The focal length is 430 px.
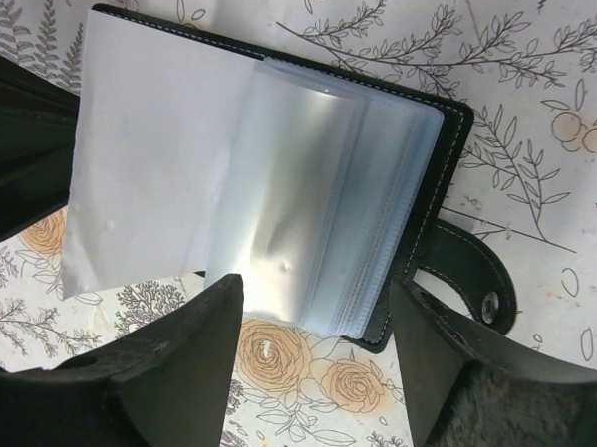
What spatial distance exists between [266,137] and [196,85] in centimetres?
3.0

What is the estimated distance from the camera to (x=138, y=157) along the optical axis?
14.9 cm

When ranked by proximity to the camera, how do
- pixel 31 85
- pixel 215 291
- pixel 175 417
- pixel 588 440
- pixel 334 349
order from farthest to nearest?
pixel 334 349, pixel 31 85, pixel 215 291, pixel 175 417, pixel 588 440

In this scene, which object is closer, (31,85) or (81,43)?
(31,85)

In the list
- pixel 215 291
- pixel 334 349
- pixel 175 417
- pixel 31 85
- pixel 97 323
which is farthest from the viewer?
pixel 97 323

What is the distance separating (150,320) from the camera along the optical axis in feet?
0.740

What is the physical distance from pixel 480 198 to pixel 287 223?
71 mm

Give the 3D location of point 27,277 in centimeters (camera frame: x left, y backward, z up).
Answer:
(15.6, -25.3, -3.1)

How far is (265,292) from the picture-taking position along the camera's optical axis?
0.168m

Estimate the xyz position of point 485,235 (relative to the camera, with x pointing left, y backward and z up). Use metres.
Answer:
(-0.069, -0.156, -0.004)

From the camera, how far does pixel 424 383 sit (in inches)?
3.94

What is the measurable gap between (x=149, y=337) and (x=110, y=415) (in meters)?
0.034

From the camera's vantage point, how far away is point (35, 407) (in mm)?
47

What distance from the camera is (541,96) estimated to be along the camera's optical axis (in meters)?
0.141

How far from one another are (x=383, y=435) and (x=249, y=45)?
177 millimetres

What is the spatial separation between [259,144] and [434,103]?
0.063 metres

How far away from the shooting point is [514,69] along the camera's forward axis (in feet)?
0.466

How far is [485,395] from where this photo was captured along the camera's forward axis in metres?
0.063

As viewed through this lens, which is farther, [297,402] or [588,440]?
[297,402]

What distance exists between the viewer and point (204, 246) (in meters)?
0.178

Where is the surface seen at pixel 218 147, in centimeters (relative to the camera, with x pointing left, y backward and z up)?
(2.9, -16.3, 2.8)

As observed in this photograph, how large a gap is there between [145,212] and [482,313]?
12.4 centimetres

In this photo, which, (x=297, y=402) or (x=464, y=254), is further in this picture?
(x=297, y=402)
